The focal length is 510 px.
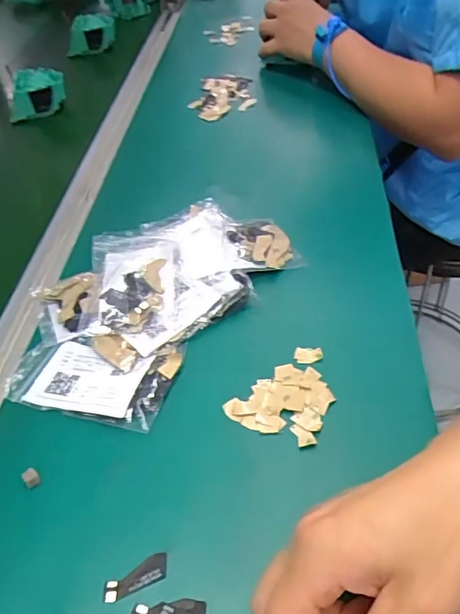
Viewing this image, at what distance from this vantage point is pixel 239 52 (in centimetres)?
77.3

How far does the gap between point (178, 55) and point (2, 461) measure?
68.4cm

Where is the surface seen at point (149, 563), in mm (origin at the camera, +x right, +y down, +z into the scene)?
(-44, 142, 282)

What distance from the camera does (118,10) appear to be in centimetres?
97.4

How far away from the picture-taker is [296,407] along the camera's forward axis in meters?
0.344

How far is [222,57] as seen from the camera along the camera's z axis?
0.797 m

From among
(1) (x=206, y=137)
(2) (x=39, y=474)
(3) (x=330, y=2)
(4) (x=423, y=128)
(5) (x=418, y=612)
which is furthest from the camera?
(3) (x=330, y=2)

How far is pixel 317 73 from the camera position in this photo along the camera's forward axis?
2.304 ft

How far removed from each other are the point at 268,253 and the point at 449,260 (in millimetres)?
517

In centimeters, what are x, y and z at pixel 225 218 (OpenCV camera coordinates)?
(-0.5, -8.3, 48.5)

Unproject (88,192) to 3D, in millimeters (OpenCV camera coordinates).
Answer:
(-152, -123, 556)

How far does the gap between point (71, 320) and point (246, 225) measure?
0.574 feet

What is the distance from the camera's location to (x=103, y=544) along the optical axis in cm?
29.6

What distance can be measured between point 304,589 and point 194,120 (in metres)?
0.590

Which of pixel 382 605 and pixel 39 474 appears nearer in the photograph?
pixel 382 605

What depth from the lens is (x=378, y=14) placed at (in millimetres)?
624

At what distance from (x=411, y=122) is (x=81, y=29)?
0.560m

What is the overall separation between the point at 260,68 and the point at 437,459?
68.2 cm

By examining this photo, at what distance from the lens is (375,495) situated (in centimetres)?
22.1

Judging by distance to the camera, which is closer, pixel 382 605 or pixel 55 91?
pixel 382 605

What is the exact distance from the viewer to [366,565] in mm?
202

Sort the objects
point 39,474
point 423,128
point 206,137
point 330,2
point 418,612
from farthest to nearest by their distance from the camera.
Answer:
1. point 330,2
2. point 206,137
3. point 423,128
4. point 39,474
5. point 418,612

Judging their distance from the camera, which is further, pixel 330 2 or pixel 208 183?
pixel 330 2
